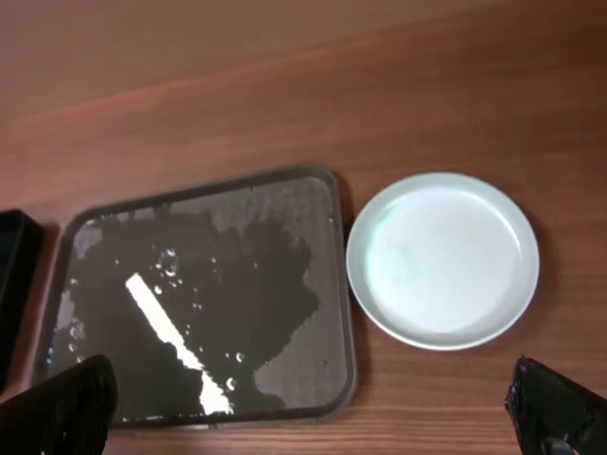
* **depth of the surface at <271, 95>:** 60.2 cm.
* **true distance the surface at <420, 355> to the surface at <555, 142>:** 28.4 cm.
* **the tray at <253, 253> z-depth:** 49.9 cm.
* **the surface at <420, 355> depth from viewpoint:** 40.2 cm.
